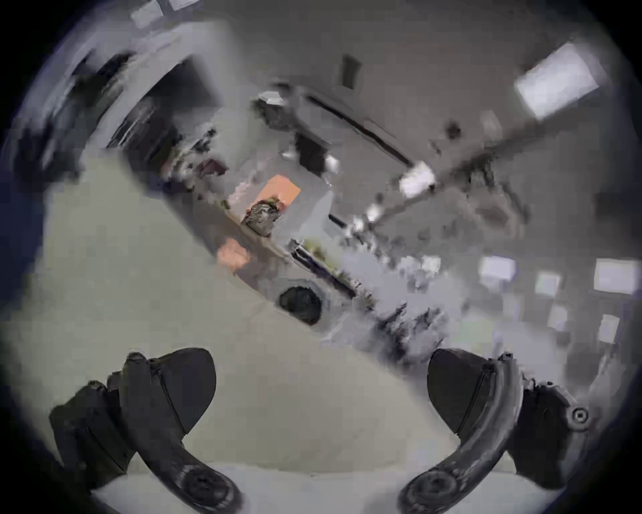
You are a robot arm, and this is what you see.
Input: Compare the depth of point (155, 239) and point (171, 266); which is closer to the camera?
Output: point (171, 266)
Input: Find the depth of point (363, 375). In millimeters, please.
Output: 509 mm
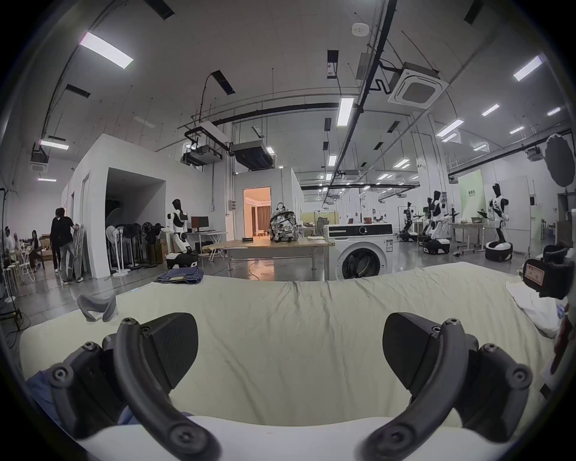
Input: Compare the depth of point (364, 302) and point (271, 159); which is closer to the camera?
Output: point (364, 302)
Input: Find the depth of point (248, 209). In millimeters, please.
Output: 7115 mm
